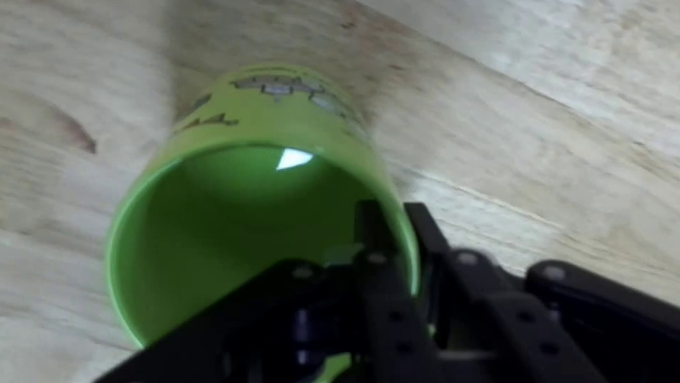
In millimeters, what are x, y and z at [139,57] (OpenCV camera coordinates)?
(-80, -54, 205)

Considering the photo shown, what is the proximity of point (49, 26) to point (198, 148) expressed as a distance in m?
0.108

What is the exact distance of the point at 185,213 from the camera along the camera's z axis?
8.14 inches

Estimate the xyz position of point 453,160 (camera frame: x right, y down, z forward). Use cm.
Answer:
(5.2, -1.5, 24.6)

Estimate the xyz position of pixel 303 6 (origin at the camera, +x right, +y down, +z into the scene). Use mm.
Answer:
(-15, -73, 205)

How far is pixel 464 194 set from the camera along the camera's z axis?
0.256 m

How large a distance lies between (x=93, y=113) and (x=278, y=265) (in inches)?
5.35

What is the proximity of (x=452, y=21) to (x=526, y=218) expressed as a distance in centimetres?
10.7

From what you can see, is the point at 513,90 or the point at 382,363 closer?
the point at 382,363

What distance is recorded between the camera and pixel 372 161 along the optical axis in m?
0.157

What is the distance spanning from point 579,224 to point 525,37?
0.338 ft

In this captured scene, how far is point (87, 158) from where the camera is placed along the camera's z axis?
221 millimetres

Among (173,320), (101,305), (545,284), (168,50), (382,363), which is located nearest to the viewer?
(382,363)

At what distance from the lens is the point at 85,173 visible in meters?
0.224

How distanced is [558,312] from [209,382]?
7.7 cm

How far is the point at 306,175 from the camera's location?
0.231m

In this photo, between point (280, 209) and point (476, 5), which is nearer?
point (476, 5)

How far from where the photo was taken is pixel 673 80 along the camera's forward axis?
0.243 m

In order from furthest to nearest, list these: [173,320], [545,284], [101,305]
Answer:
1. [101,305]
2. [173,320]
3. [545,284]

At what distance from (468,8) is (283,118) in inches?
4.17

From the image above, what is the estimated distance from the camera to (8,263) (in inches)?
9.42

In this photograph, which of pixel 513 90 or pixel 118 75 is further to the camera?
pixel 513 90

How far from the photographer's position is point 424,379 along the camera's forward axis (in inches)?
3.22
